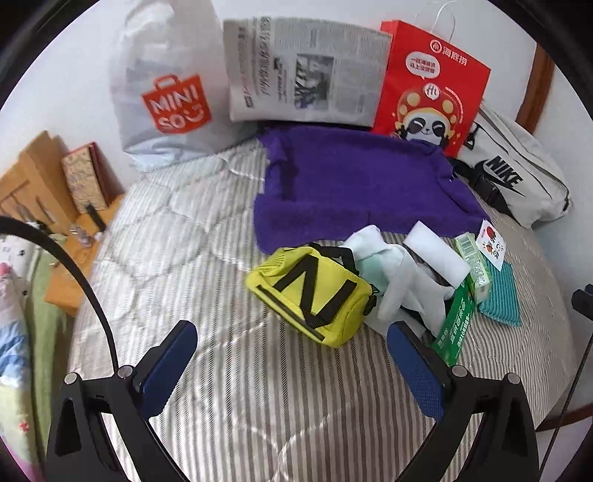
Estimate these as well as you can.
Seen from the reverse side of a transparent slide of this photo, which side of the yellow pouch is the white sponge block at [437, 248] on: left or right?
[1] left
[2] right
1
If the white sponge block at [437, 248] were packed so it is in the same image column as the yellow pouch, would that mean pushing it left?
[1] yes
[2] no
1
